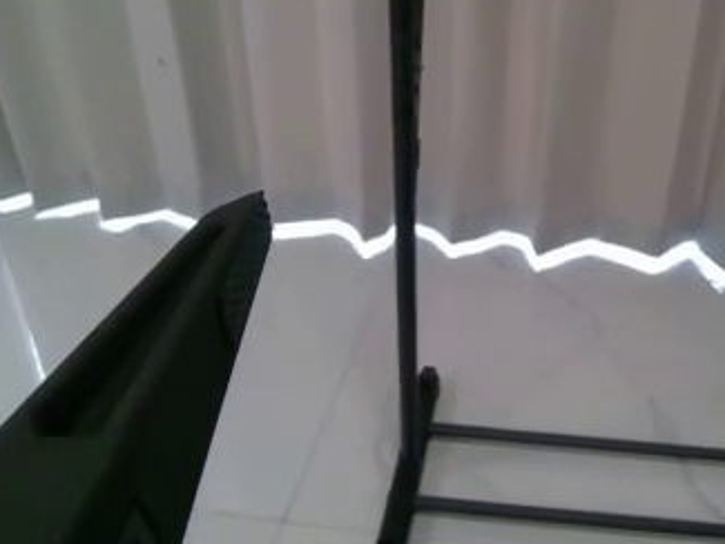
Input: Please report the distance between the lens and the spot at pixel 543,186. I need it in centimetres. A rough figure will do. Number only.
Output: 130
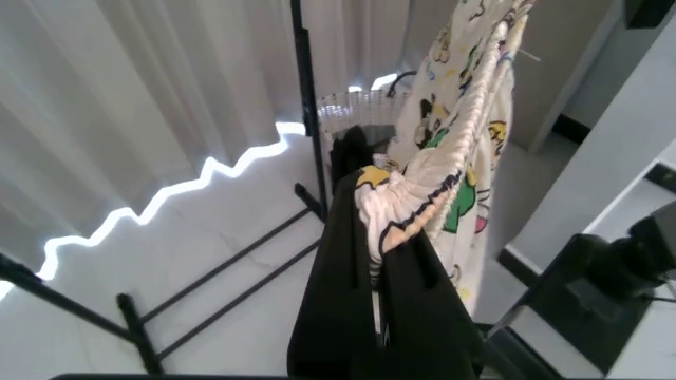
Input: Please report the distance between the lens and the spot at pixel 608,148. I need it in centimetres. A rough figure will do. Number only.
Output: 72
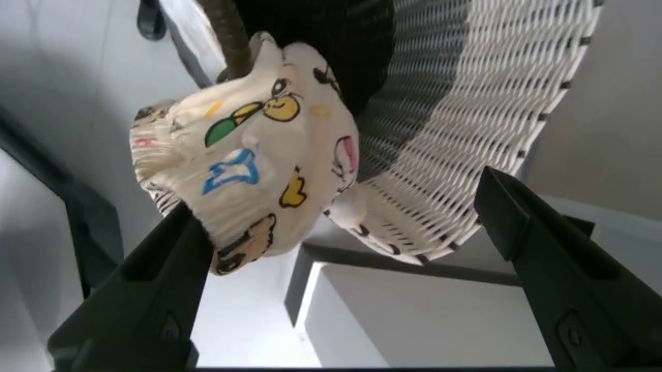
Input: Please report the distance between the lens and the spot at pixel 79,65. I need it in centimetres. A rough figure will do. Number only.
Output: 53
